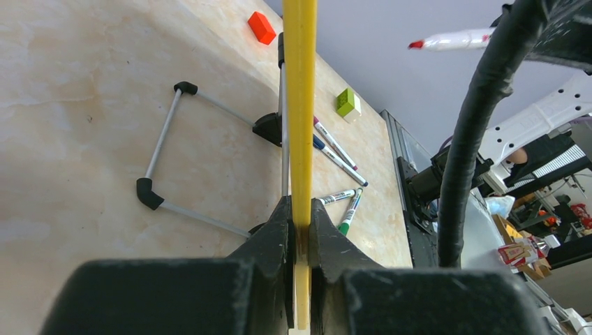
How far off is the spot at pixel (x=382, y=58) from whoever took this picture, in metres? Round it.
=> about 0.78 m
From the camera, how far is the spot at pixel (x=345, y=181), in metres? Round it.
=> about 0.47 m
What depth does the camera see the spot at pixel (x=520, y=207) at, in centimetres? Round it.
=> about 447 cm
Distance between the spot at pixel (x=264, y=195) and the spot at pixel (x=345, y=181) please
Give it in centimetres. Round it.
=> about 18 cm
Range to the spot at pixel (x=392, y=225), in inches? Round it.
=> about 19 in
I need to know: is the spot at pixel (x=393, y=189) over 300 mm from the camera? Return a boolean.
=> true
